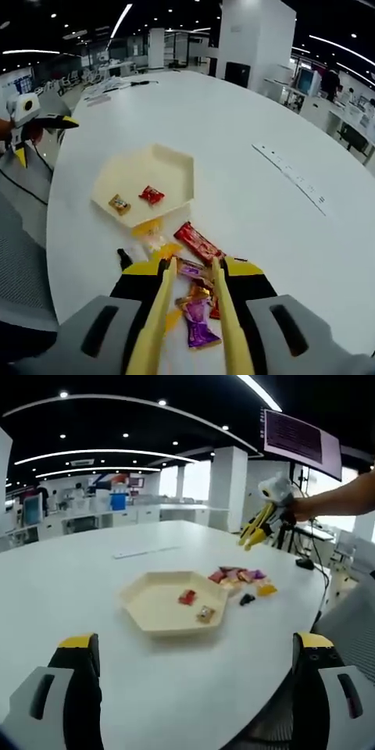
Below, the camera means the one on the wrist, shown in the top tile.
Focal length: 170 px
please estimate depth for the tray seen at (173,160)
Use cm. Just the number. 37.0
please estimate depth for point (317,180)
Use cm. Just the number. 36.7
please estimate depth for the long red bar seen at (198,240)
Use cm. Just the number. 24.4
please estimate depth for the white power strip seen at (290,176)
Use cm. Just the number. 37.3
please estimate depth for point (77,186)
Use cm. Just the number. 33.0
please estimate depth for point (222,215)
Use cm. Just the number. 29.2
